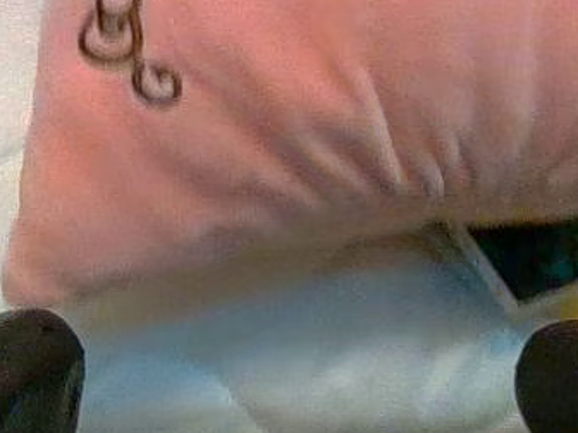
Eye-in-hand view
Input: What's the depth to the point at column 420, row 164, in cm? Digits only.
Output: 20.3
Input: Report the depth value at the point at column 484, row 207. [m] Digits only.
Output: 0.239
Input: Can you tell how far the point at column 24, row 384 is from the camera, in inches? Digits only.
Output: 3.0
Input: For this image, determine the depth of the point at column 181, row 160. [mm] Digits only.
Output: 193
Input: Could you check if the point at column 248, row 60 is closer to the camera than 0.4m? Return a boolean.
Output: True
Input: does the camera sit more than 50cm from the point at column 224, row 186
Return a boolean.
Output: False
